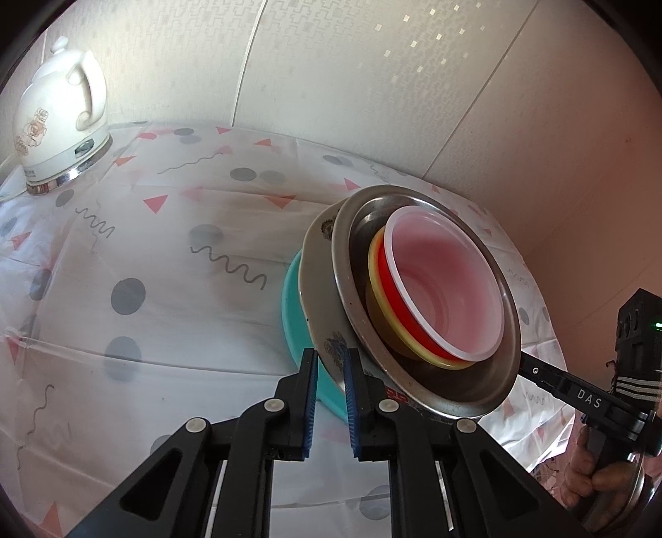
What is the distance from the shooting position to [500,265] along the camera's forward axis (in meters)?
0.358

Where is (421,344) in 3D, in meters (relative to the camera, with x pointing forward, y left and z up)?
(0.125, -0.048, -0.029)

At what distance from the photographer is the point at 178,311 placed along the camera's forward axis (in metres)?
0.154

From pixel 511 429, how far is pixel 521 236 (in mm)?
802

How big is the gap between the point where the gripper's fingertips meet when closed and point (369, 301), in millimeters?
37

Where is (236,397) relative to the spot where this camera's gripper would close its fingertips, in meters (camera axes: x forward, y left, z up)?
(0.009, 0.057, -0.033)

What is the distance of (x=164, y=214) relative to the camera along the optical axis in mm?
190

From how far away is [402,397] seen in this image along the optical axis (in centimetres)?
10.4

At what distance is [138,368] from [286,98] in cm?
39.0

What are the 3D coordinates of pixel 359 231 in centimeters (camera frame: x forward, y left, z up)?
(15.8, -1.9, 3.6)

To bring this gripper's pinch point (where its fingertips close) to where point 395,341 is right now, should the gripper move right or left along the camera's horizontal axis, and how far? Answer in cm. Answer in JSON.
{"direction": "right", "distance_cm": 3.6}

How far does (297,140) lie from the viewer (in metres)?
0.346

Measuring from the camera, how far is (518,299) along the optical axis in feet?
1.088

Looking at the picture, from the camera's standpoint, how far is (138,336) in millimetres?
133

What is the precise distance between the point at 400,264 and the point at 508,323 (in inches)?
4.23

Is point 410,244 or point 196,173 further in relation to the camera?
point 196,173

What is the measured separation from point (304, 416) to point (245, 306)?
0.117 metres

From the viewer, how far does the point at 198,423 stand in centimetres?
6.5

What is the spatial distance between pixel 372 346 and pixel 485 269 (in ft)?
0.452

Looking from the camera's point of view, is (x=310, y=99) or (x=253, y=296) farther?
(x=310, y=99)

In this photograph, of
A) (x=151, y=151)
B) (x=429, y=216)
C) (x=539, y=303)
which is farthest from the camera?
(x=539, y=303)

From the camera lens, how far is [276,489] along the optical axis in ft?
0.375

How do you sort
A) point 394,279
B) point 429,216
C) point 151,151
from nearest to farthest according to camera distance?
point 394,279 < point 429,216 < point 151,151

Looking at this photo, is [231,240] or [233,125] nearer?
[231,240]

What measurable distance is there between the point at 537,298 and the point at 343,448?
454 mm

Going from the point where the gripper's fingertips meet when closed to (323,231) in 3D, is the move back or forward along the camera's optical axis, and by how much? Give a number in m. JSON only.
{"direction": "forward", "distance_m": 0.024}

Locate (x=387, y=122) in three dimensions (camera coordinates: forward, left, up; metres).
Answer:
(0.365, -0.100, 0.288)
